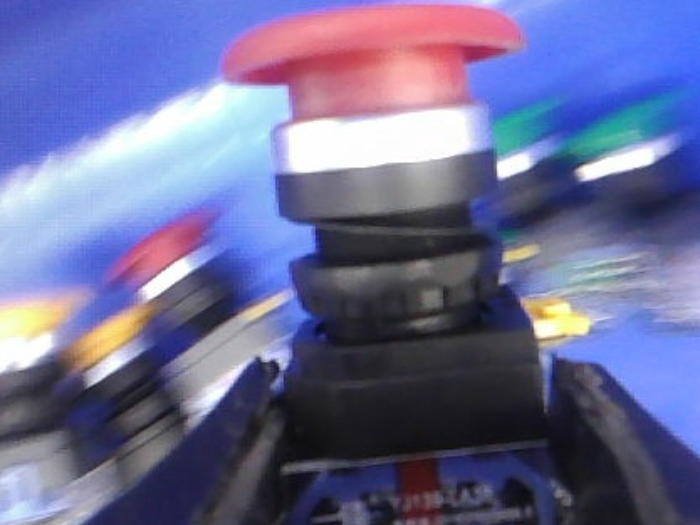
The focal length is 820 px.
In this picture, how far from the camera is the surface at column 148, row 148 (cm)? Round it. Maybe 33cm.
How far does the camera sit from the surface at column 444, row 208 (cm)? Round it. It's 11cm away.
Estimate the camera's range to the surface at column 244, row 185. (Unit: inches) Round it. The surface at column 244, row 185 sits about 13in away.
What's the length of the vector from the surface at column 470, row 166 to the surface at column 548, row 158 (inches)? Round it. Somewhere around 8in.
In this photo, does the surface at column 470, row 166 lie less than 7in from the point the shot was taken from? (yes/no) yes
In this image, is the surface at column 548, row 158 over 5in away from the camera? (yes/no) yes
